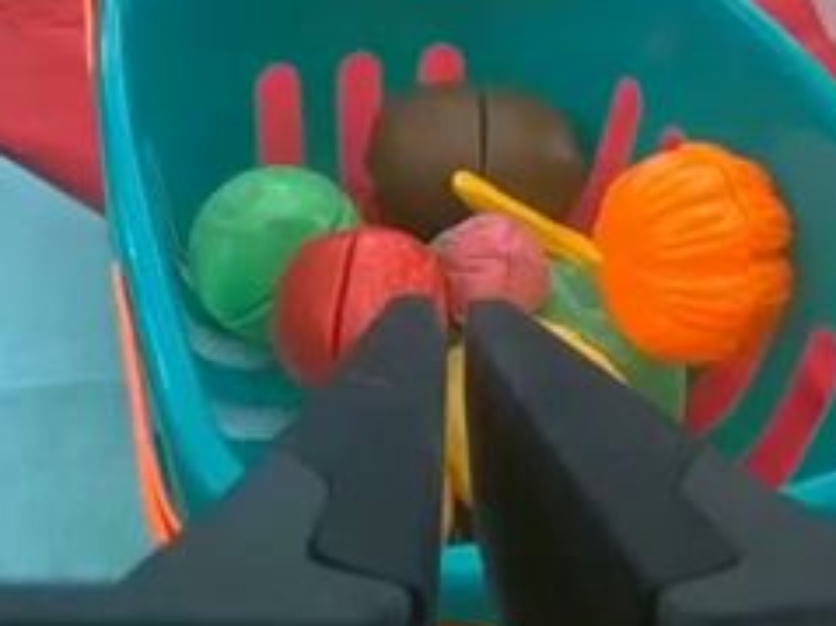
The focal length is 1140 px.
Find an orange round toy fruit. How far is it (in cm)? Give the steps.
Position in the image: (694, 225)
Edge pixels: (686, 144), (698, 361)
Apparent size = √((698 - 686)² + (361 - 144)²) = 217 px
Physical size ≈ 5.1 cm
Depth = focal length · physical size / apparent size = 1140 · 5.1 / 217 = 26.8 cm
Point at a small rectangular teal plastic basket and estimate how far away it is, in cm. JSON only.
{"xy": [585, 19], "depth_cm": 34.8}
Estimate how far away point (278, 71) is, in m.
0.356
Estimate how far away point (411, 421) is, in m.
0.079
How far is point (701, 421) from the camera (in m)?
0.302
